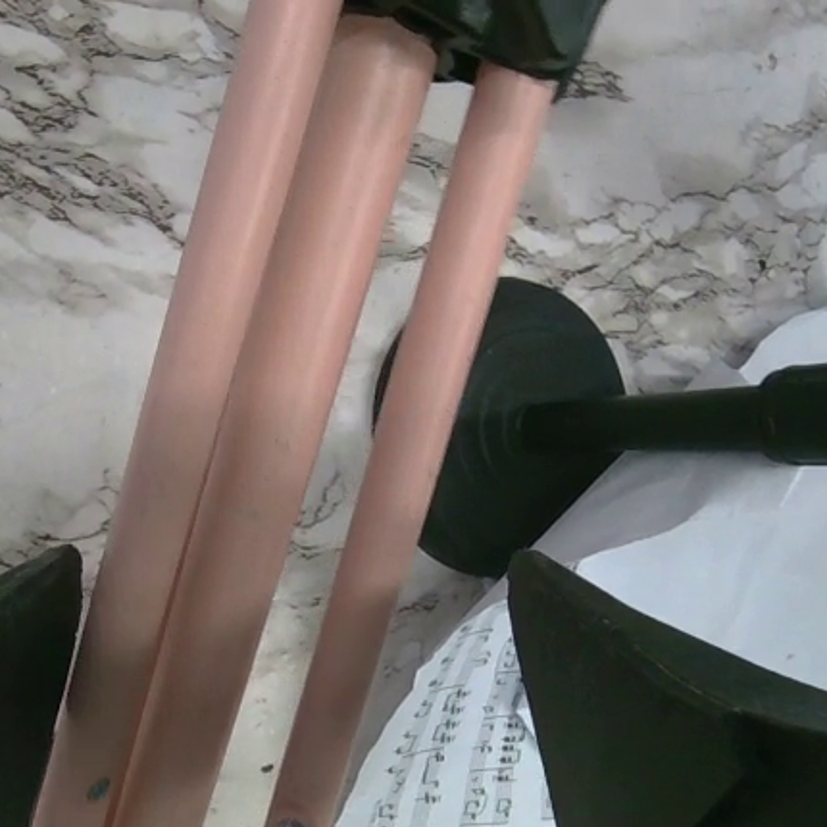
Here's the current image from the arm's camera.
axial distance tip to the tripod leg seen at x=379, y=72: 3.8 centimeters
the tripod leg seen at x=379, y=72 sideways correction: 1.5 centimeters to the right
